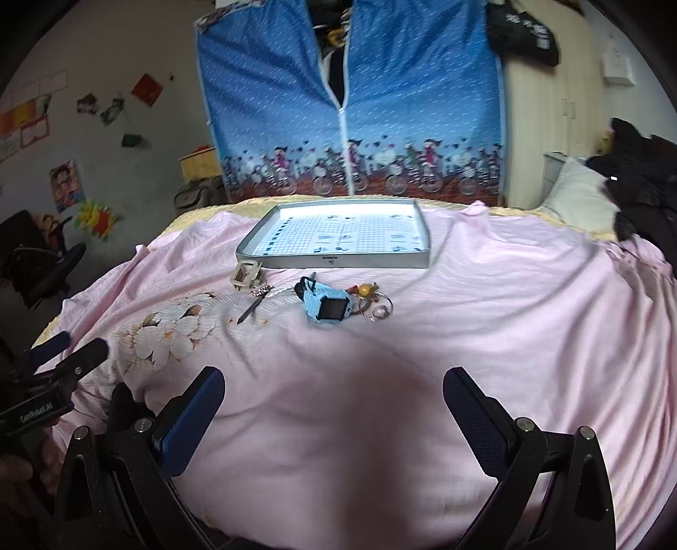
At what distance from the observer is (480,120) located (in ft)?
2.694

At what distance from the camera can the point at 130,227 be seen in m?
1.662

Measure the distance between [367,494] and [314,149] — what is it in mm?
1271

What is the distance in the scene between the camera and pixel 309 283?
334 mm

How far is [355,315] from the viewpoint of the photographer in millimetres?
327

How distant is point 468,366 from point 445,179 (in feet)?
3.534

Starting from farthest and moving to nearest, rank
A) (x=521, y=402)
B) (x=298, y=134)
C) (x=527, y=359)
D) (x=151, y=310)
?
1. (x=298, y=134)
2. (x=151, y=310)
3. (x=527, y=359)
4. (x=521, y=402)

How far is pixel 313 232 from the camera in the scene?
53.8cm

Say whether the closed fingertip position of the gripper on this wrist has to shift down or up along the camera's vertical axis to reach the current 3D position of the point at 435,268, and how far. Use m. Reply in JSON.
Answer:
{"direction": "up", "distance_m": 0.076}

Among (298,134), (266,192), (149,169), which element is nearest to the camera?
(298,134)

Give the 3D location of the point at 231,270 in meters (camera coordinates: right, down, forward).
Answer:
(-0.179, -0.042, 0.426)

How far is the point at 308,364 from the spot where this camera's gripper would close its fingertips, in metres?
0.125

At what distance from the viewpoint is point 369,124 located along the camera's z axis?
96.5cm

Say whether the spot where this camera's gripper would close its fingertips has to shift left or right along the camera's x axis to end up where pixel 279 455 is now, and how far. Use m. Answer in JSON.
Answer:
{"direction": "left", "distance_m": 0.047}

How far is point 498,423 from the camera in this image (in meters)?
0.062

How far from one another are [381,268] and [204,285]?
0.951ft

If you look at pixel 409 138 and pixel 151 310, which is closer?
pixel 151 310

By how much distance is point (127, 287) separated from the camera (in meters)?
0.371

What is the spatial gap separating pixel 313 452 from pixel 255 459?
0.051 metres

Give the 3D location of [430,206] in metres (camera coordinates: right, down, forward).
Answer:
(0.236, -0.219, 0.589)

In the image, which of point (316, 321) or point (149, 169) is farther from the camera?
point (149, 169)

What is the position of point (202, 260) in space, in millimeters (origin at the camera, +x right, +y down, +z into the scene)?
(-249, -65, 445)

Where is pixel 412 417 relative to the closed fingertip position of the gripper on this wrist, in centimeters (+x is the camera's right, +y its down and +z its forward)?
(6.4, 6.7, 6.6)

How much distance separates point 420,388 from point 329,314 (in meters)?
0.134

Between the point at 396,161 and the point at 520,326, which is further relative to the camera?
the point at 396,161

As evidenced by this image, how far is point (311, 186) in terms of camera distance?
4.028 feet

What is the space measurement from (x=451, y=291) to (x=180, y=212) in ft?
5.359
